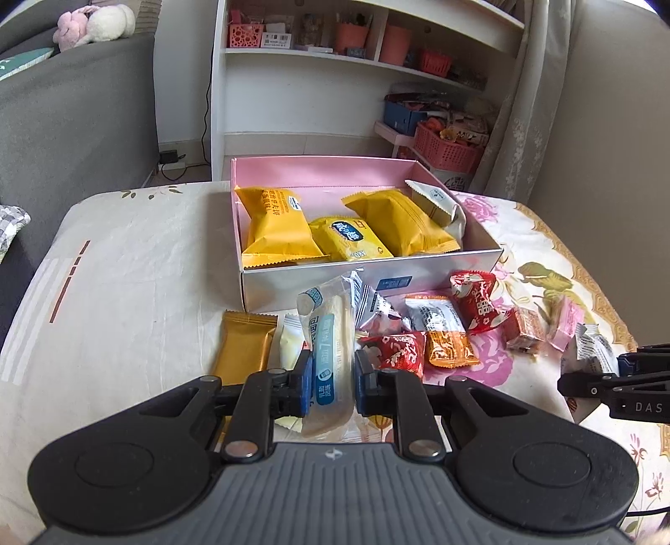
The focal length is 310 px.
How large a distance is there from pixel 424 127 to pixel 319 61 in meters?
0.459

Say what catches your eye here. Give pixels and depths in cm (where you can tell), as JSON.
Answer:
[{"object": "pink-lined box", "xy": [482, 258], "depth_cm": 27.7}, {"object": "long clear-and-blue wafer packet", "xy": [331, 336]}, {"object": "grey sofa", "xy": [76, 118]}]

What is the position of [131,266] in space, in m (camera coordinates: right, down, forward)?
(-0.188, -0.017, 0.250)

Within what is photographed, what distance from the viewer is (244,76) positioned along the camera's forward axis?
35.58 inches

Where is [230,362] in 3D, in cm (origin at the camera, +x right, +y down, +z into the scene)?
(-6.9, 5.2, 20.0)

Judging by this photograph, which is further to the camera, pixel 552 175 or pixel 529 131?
pixel 552 175

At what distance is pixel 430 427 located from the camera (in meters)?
0.068

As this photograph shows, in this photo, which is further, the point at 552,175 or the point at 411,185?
the point at 552,175

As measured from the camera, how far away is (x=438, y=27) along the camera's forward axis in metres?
0.857

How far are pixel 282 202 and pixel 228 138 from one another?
1002 mm

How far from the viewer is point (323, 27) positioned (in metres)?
0.784

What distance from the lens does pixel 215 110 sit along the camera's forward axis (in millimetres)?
659

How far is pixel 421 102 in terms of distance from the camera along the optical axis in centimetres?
97.1

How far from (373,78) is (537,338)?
1162mm

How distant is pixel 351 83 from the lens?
102.7 centimetres

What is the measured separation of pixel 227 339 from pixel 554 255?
0.460 meters

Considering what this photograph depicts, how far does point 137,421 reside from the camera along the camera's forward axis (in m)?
0.062

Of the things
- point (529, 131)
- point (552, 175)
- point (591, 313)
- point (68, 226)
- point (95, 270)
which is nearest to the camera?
point (95, 270)
